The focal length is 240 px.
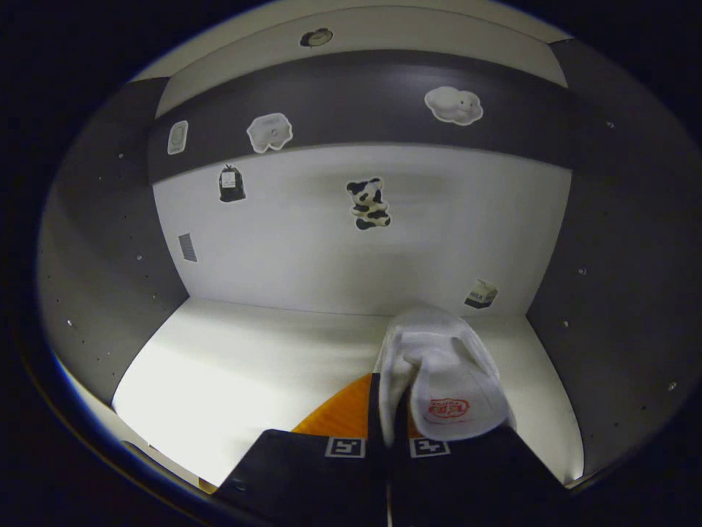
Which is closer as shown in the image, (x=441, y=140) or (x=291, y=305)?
(x=441, y=140)

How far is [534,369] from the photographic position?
15.7 cm

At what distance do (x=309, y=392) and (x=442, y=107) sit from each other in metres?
0.299

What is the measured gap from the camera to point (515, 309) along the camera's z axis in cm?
23.1

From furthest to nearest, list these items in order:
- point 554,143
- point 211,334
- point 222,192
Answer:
point 211,334 > point 222,192 > point 554,143

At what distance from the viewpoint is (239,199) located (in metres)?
0.218

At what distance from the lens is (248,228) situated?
234 mm

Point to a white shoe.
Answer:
(442, 372)

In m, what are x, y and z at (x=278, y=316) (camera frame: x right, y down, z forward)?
(-0.092, 0.074, 0.276)

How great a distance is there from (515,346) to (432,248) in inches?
6.08

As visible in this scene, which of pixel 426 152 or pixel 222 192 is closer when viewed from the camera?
pixel 426 152

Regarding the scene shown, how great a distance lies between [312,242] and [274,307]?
0.123 meters

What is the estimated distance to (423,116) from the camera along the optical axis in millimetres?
151

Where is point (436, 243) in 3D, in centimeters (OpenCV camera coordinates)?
(8.0, -2.2, 20.9)

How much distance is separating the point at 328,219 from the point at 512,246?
185mm

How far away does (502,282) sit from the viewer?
0.217 meters

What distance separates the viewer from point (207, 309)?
290 mm

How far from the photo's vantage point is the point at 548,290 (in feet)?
0.610

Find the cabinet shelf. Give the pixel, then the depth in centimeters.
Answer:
(258, 366), 20.5 centimeters
